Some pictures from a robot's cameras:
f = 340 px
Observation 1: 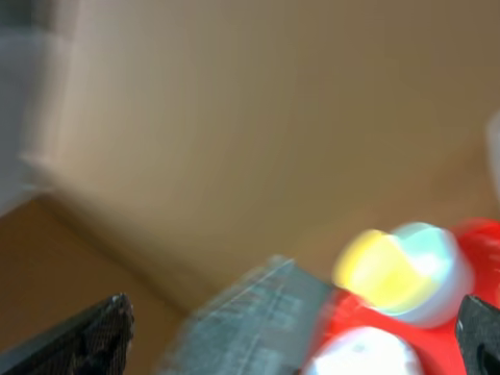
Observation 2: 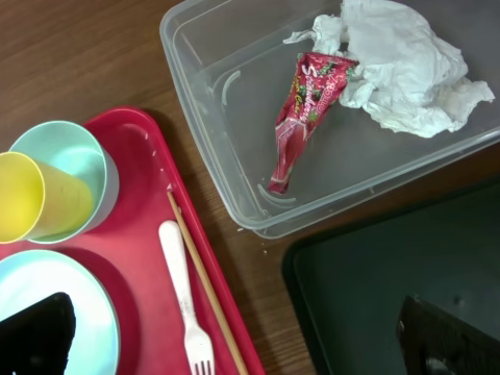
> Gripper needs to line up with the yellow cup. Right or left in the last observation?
left
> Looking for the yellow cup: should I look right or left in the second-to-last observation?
right
